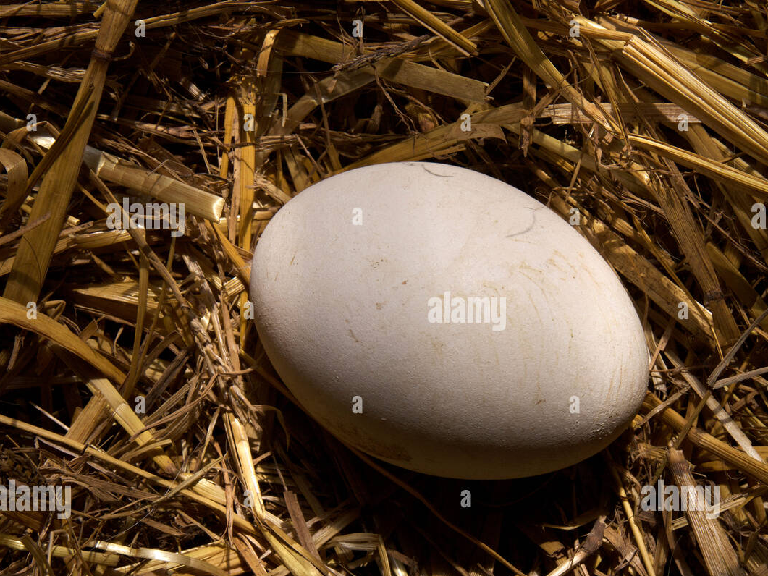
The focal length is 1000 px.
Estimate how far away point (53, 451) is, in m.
0.217
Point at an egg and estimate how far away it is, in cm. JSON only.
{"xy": [448, 323], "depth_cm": 19.0}
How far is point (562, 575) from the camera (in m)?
0.216
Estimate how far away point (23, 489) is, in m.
0.210
